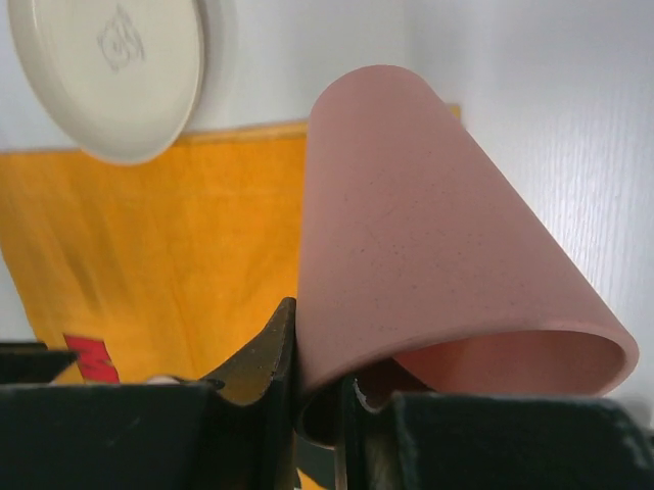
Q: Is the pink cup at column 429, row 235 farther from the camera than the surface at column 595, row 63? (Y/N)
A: N
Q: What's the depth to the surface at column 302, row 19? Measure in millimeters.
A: 284
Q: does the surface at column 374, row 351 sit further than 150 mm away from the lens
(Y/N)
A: N
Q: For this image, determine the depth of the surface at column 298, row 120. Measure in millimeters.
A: 312
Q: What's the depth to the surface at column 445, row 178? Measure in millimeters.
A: 109
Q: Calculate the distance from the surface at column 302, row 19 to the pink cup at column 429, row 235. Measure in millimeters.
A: 253
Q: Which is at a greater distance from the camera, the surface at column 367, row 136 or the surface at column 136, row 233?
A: surface at column 136, row 233
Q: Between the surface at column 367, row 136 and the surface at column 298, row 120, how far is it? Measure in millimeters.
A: 193
